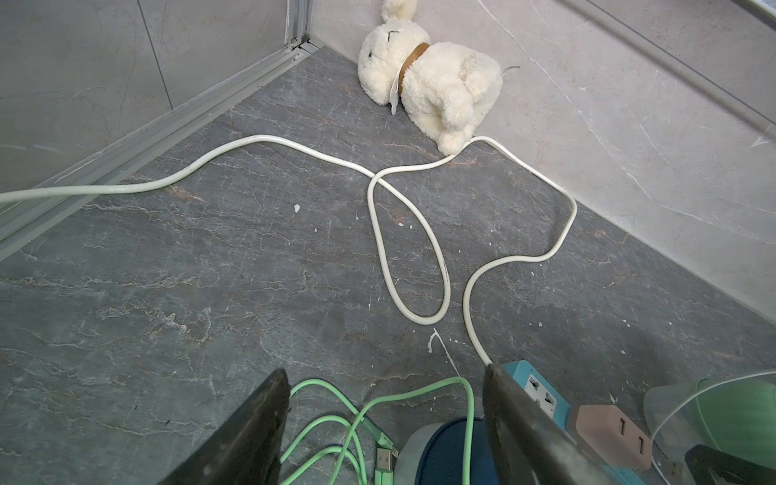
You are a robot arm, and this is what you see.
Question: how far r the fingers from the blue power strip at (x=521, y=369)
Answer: approx. 236 mm

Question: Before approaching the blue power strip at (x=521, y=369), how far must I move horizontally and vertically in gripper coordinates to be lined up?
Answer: right: 135 mm and down: 150 mm

